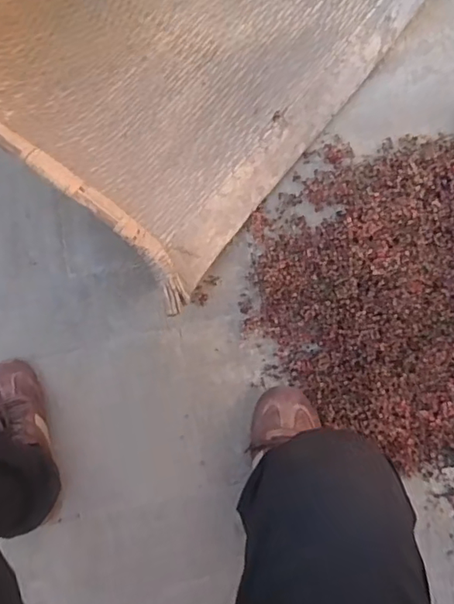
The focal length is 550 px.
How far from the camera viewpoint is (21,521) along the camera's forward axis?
667 millimetres

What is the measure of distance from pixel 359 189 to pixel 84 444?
1.836ft

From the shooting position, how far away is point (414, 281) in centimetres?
80.9

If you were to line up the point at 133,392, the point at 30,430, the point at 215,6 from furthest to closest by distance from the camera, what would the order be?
the point at 215,6, the point at 133,392, the point at 30,430

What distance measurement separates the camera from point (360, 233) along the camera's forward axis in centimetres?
82.7

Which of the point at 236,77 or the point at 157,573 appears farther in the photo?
the point at 236,77

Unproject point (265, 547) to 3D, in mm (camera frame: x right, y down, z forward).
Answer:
(27, 177, 424)

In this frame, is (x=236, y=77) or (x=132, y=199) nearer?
(x=132, y=199)

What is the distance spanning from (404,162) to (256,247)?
26.8 cm

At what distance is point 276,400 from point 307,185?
0.328 m

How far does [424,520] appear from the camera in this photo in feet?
2.619

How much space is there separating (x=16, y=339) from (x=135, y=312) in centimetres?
18.4

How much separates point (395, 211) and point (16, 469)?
617 millimetres

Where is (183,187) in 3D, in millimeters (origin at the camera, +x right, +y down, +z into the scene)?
(-66, -173, 816)

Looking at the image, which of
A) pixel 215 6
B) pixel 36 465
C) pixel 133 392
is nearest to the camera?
pixel 36 465

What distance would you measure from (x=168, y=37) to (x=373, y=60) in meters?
0.339

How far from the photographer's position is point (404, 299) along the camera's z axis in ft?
2.643

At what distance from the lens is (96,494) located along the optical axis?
0.800 metres

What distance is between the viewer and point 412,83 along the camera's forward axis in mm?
908

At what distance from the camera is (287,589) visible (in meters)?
0.403

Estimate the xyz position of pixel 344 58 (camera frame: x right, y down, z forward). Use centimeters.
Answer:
(19.0, -39.7, 88.3)

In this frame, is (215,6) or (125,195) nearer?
(125,195)

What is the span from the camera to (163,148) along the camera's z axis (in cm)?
83.9
